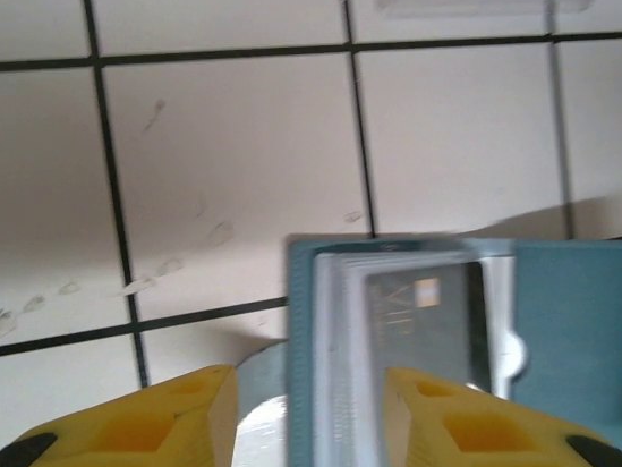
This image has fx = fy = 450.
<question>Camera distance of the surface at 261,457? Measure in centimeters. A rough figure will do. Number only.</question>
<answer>18</answer>
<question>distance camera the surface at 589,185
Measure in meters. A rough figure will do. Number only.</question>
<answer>0.22</answer>
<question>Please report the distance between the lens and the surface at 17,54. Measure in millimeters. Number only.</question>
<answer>155</answer>
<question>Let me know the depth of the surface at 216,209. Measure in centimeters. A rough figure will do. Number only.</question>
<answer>17</answer>
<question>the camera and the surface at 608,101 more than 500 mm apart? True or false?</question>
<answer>False</answer>
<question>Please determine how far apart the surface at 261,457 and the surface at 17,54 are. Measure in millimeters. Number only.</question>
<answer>179</answer>
